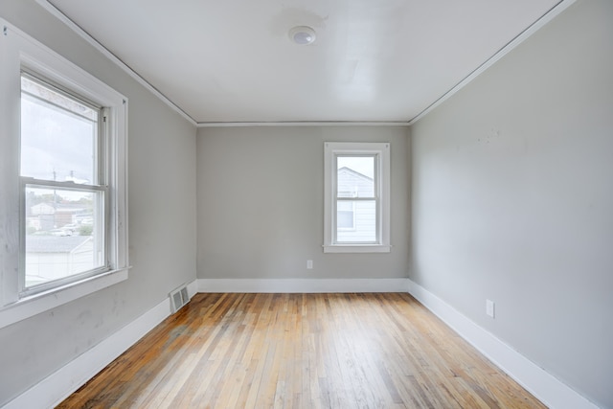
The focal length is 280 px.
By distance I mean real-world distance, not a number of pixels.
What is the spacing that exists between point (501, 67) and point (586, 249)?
57.4 inches

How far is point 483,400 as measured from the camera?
177cm

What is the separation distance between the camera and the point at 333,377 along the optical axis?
200 centimetres

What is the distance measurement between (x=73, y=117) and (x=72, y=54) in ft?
1.35

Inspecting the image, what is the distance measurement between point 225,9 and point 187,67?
0.88 metres

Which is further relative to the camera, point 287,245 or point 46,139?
point 287,245

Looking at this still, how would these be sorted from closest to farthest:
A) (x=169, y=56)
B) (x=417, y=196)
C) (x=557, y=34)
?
(x=557, y=34) → (x=169, y=56) → (x=417, y=196)

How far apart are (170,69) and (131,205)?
4.11 ft

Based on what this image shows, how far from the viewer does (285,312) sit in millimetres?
3203

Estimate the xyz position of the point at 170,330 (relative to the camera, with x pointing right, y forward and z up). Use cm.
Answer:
(-135, 273, -125)

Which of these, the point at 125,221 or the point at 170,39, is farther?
the point at 125,221

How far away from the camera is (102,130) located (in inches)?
86.9

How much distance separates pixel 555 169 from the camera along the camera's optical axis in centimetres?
171

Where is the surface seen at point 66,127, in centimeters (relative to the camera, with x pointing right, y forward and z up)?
(-164, 188, 52)

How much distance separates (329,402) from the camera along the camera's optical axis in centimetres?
175

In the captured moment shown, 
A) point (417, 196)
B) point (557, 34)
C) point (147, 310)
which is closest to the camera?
point (557, 34)

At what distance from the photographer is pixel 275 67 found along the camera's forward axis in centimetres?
236

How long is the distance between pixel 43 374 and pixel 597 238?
3.22 m

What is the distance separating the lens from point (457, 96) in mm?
2775

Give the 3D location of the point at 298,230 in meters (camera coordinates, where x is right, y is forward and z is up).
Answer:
(-0.12, 3.94, -0.37)

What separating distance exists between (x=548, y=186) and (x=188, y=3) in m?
2.48

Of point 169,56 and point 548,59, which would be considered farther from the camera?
point 169,56

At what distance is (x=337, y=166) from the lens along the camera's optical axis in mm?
4012
